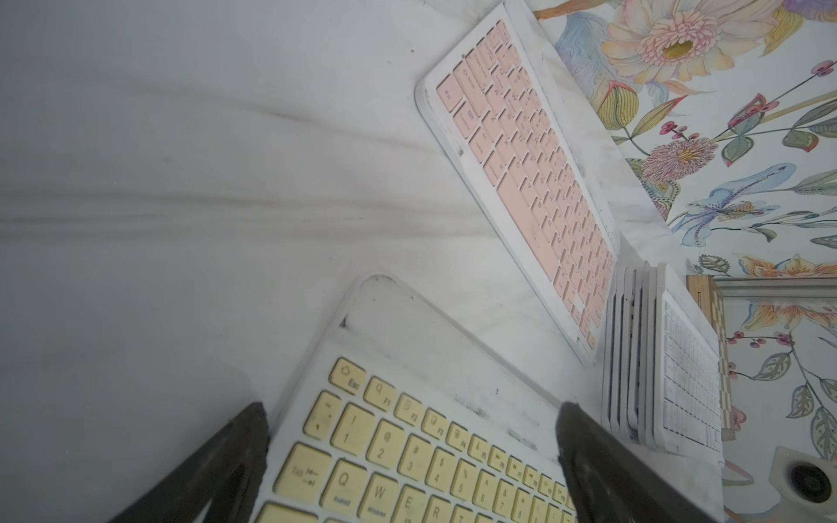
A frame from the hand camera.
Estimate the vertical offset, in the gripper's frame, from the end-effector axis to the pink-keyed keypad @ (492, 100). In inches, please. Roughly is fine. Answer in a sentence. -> The gripper's vertical error to the pink-keyed keypad @ (492, 100), expressed in its own frame, is 3 in up.
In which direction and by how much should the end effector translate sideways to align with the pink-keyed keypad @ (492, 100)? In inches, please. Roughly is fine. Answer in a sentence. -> Seen from the wrist camera, the pink-keyed keypad @ (492, 100) is offset from the fingertips by 2 in right.
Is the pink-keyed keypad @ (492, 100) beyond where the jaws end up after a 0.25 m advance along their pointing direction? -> No
